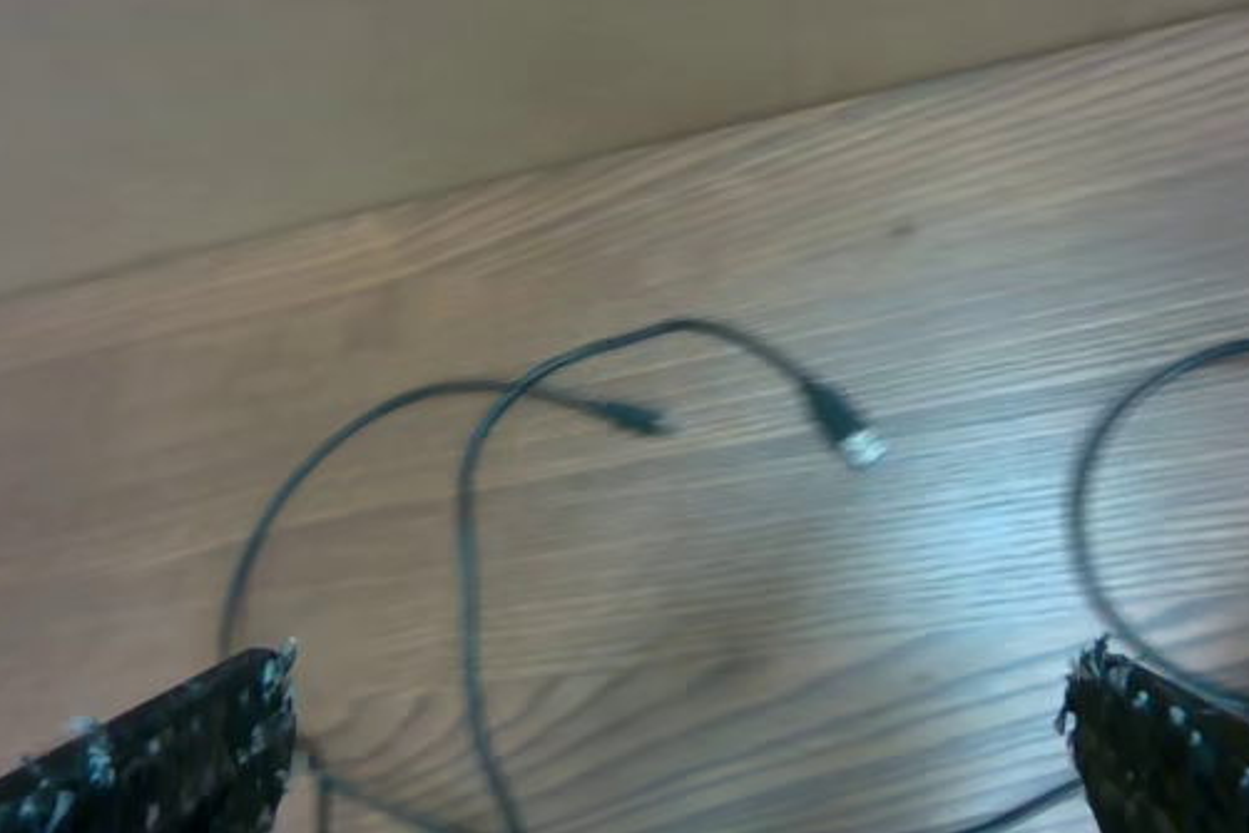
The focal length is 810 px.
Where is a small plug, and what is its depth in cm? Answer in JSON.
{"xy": [854, 441], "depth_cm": 35.0}
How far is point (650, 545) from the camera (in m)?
0.362
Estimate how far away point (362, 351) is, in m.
0.418
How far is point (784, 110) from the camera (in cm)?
40.2
